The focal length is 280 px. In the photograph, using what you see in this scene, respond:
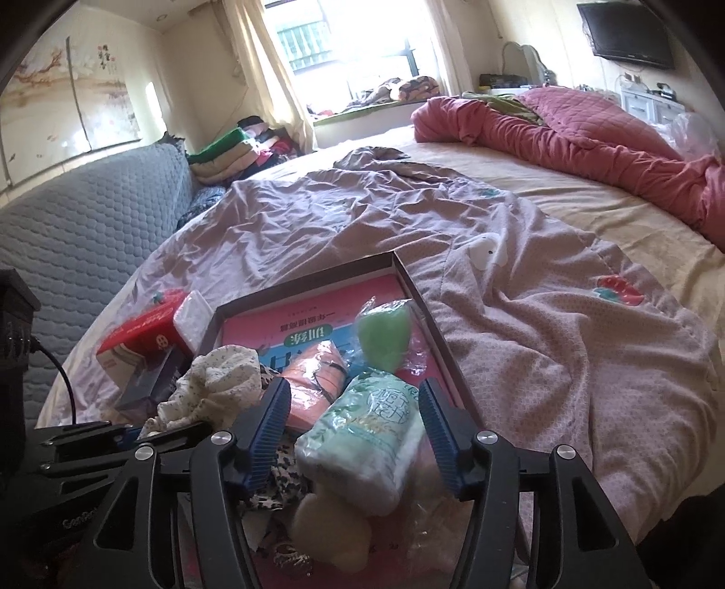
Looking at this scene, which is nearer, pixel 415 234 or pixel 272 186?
pixel 415 234

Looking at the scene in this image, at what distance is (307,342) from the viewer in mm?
265

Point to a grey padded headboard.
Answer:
(91, 218)

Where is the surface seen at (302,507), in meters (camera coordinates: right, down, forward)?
(-0.027, 0.097, 0.112)

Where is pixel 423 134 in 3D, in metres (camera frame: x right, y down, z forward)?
(0.265, -0.698, 0.933)

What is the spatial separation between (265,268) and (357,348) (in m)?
0.270

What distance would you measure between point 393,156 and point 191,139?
223.8 centimetres

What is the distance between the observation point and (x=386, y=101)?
7.825 ft

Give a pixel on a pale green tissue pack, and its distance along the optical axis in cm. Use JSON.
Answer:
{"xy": [367, 435], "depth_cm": 11.0}

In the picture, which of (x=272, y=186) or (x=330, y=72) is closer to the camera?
(x=272, y=186)

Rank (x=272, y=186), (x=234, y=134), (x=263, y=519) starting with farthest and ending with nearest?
(x=234, y=134) → (x=272, y=186) → (x=263, y=519)

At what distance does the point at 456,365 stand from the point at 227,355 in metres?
0.143

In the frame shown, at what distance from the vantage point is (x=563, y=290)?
22.0 cm

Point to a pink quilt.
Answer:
[567, 127]

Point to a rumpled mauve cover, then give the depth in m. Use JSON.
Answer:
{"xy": [363, 218], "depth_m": 0.401}

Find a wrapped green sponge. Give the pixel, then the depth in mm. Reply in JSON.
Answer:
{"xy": [385, 335], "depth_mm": 201}

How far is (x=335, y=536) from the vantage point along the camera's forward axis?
100 mm

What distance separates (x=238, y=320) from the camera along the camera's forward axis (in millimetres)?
313

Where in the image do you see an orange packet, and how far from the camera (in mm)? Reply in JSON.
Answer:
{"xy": [317, 390], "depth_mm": 167}

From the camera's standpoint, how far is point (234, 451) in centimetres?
7.1

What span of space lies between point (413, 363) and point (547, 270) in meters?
0.179

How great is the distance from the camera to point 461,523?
0.288 ft

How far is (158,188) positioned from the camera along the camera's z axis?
3.600 ft
